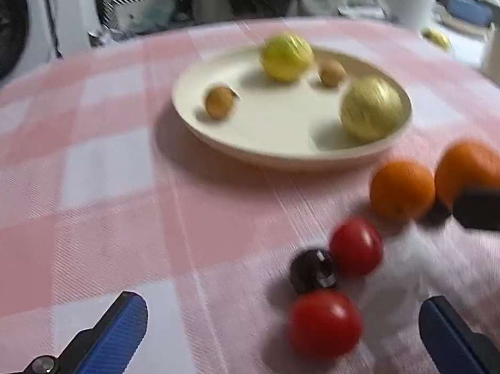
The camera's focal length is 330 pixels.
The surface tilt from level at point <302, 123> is 1 degree.
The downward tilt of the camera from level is 44 degrees.
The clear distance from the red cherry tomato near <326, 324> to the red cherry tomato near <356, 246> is 25 millimetres.
